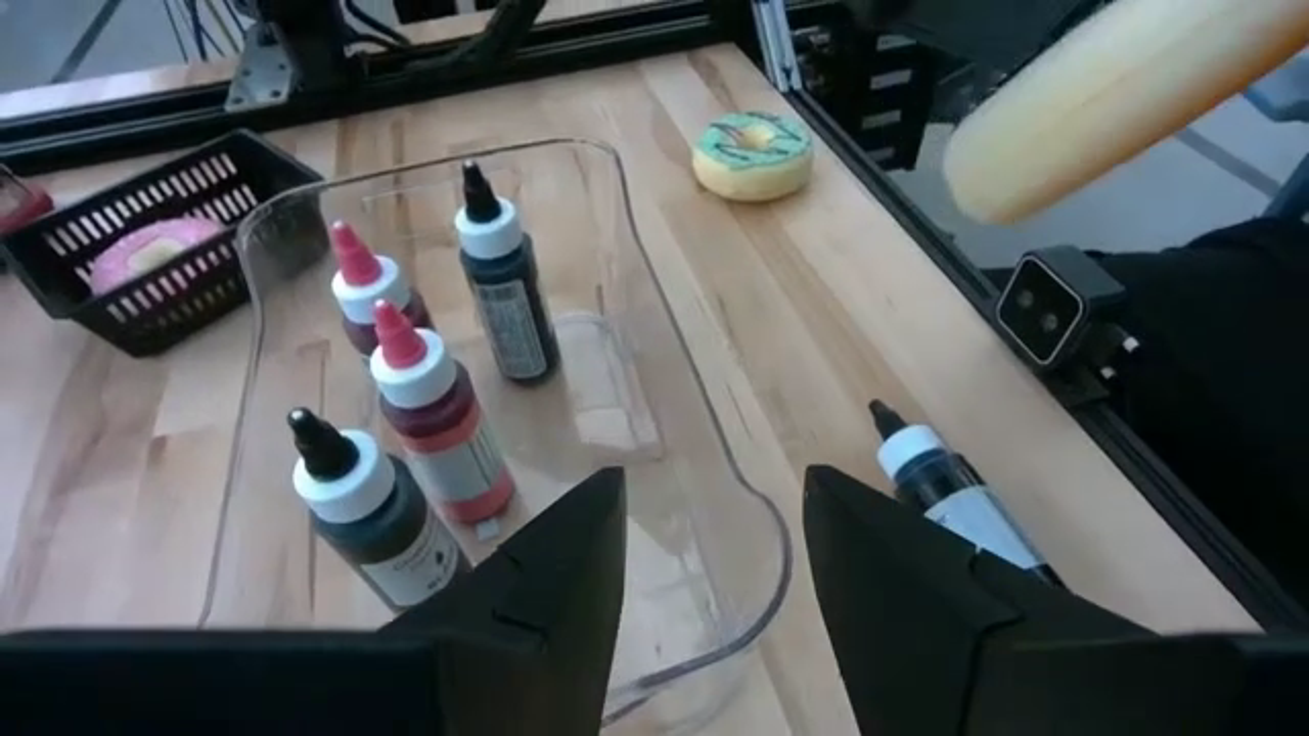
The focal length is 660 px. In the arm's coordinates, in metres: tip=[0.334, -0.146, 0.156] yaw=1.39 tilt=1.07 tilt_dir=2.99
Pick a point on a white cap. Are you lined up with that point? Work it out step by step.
White cap: at (342, 499)
Going straight down, the gripper lands: below the picture
Gap right in the picture ~ -0.115 m
Gap up in the picture ~ 0.048 m
Picture right, in the arm's axes = (cos(yaw), sin(yaw)) = (cos(1.39), sin(1.39)) = (0.180, 0.984)
Picture up, in the arm's axes = (-sin(yaw), cos(yaw)) = (-0.984, 0.180)
Move = gap right * picture right + gap up * picture up = -0.115 * (0.180, 0.984) + 0.048 * (-0.984, 0.180) = (-0.068, -0.105) m
Goal = tip + move = (0.334, -0.146) + (-0.068, -0.105) = (0.266, -0.251) m
Distance to move = sqrt((-0.068)**2 + (-0.105)**2) = 0.125 m
Lined up (within 0.02 m)? 0.125 >= 0.02, so no
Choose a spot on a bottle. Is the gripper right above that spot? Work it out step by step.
Bottle: at (498, 256)
Going straight down, the gripper lands: below the picture
Gap right in the picture ~ -0.088 m
Gap up in the picture ~ 0.177 m
Picture right, in the arm's axes = (cos(yaw), sin(yaw)) = (cos(1.39), sin(1.39)) = (0.180, 0.984)
Picture up, in the arm's axes = (-sin(yaw), cos(yaw)) = (-0.984, 0.180)
Move = gap right * picture right + gap up * picture up = -0.088 * (0.180, 0.984) + 0.177 * (-0.984, 0.180) = (-0.190, -0.055) m
Goal = tip + move = (0.334, -0.146) + (-0.190, -0.055) = (0.144, -0.201) m
Distance to move = sqrt((-0.190)**2 + (-0.055)**2) = 0.198 m
Lined up (within 0.02 m)? 0.198 >= 0.02, so no
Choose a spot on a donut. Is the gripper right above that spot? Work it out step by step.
Donut: at (751, 160)
Going straight down, the gripper lands: below the picture
Gap right in the picture ~ 0.040 m
Gap up in the picture ~ 0.335 m
Picture right, in the arm's axes = (cos(yaw), sin(yaw)) = (cos(1.39), sin(1.39)) = (0.180, 0.984)
Picture up, in the arm's axes = (-sin(yaw), cos(yaw)) = (-0.984, 0.180)
Move = gap right * picture right + gap up * picture up = 0.040 * (0.180, 0.984) + 0.335 * (-0.984, 0.180) = (-0.322, 0.100) m
Goal = tip + move = (0.334, -0.146) + (-0.322, 0.100) = (0.012, -0.046) m
Distance to move = sqrt((-0.322)**2 + 0.100**2) = 0.337 m
Lined up (within 0.02 m)? 0.337 >= 0.02, so no
